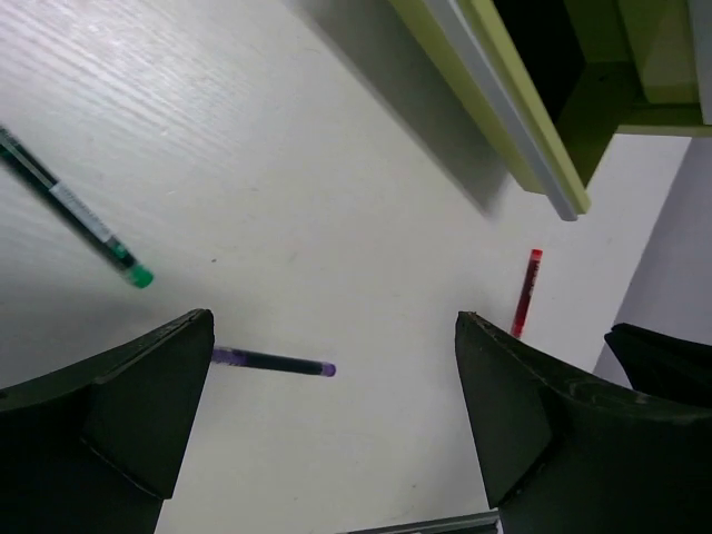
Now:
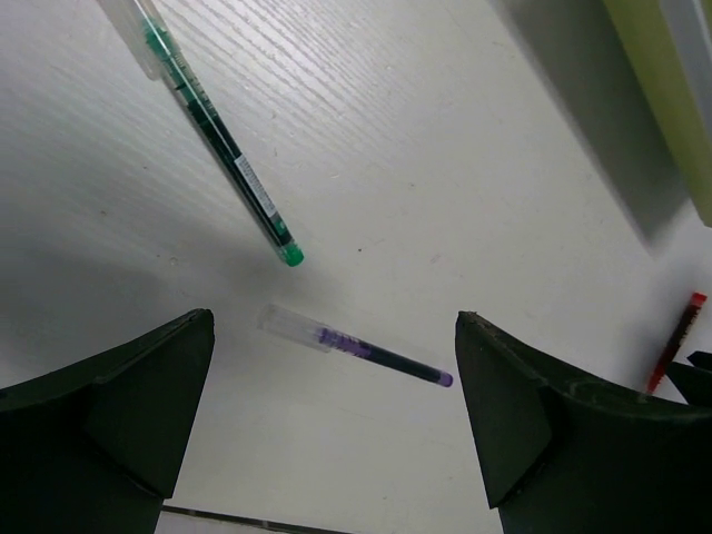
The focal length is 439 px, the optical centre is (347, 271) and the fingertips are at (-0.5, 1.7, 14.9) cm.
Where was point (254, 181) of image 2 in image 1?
[80, 208]
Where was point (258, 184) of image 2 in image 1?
[85, 210]
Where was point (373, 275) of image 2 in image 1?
[232, 283]
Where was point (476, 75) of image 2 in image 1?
[296, 79]
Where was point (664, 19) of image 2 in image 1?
[436, 19]
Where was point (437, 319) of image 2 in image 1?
[309, 315]
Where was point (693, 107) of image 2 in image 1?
[482, 91]
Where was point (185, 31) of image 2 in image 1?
out of view
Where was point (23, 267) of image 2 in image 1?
out of view
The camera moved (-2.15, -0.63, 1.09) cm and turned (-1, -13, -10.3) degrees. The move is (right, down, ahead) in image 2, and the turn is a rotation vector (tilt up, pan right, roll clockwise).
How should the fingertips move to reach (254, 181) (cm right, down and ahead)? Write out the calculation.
In image 1: (80, 208)
Lens distortion: small, but the point shifts too little to triangulate reliably
Depth by eye ~ 18.9 cm
Right of the camera = (x - centre x) * depth / focal length = (254 - 347) * 18.9 / 439 = -4.0 cm
Down from the camera = (y - centre y) * depth / focal length = (181 - 271) * 18.9 / 439 = -3.9 cm
From the fingertips = (right, down, depth) - fingertips = (-4.0, -3.9, 18.9) - (-0.5, 1.7, 14.9) = (-3.5, -5.6, 4.0) cm
If I closed now, would that point be between the fingertips? no
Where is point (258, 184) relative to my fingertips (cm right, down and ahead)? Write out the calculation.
In image 1: (85, 210)
Lens distortion: small, but the point shifts too little to triangulate reliably
Depth by eye ~ 19.1 cm
Right of the camera = (x - centre x) * depth / focal length = (258 - 347) * 19.1 / 439 = -3.9 cm
Down from the camera = (y - centre y) * depth / focal length = (184 - 271) * 19.1 / 439 = -3.8 cm
From the fingertips = (right, down, depth) - fingertips = (-3.9, -3.8, 19.1) - (-0.5, 1.7, 14.9) = (-3.4, -5.5, 4.2) cm
If I closed now, would that point be between the fingertips? no
